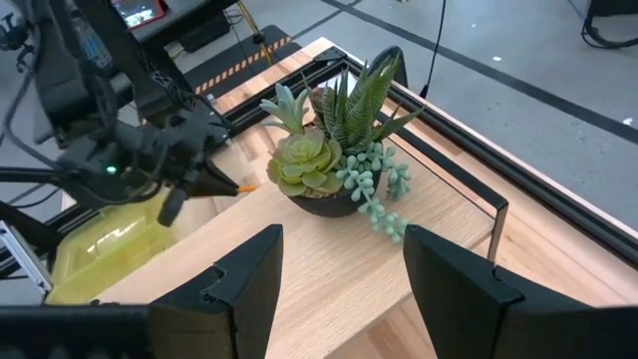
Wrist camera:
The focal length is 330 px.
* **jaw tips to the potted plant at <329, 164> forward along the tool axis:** 16.1 centimeters
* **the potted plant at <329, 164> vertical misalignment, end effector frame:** 2.5 centimeters down
